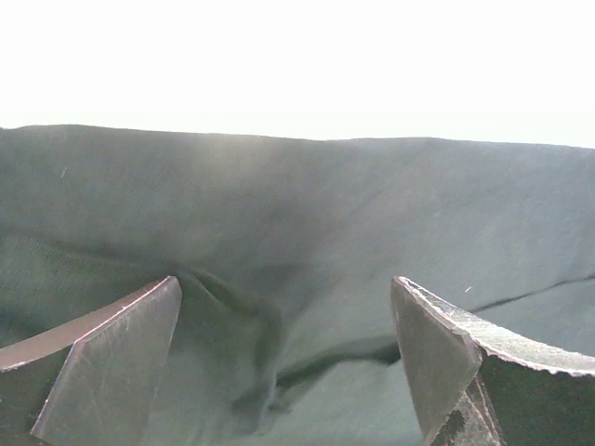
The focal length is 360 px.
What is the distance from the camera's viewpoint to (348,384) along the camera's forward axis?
0.707ft

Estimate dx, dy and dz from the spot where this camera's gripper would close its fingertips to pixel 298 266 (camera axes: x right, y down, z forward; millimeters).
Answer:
(6, -4, 39)

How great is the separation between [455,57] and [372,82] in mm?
58

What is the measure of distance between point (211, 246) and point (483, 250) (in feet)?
0.590

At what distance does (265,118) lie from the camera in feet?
0.545

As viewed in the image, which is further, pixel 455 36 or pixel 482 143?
pixel 482 143

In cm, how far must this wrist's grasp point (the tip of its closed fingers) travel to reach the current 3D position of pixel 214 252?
4.0

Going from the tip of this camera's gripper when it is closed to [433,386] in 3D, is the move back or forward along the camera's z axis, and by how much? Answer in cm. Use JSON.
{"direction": "back", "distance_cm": 4.7}

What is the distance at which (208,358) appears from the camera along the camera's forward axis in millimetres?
177

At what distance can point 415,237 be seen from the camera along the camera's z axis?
0.706 ft

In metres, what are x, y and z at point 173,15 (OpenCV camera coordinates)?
(-0.052, -0.084, 0.143)

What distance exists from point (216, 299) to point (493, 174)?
188 millimetres

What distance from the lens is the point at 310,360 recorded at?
20.1 cm

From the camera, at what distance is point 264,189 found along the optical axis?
172 mm

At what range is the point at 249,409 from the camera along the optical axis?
0.630 feet

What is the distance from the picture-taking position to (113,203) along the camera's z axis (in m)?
0.140

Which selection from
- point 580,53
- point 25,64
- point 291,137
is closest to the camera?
point 25,64

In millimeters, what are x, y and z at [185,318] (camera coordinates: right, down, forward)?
(-55, 43, 168)

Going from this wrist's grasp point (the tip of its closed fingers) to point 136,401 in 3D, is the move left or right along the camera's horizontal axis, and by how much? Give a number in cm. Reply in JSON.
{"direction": "left", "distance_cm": 4.2}

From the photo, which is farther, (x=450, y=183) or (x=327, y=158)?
(x=450, y=183)

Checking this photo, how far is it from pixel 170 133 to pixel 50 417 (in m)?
0.109

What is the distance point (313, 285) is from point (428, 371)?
94 mm

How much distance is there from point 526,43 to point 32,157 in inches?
10.61

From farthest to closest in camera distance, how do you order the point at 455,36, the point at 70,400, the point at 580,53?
the point at 580,53, the point at 455,36, the point at 70,400

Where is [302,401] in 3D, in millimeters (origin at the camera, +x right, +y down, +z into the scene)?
(-1, 100, 205)

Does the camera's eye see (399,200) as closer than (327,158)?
No

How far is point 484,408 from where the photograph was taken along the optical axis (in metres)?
0.074
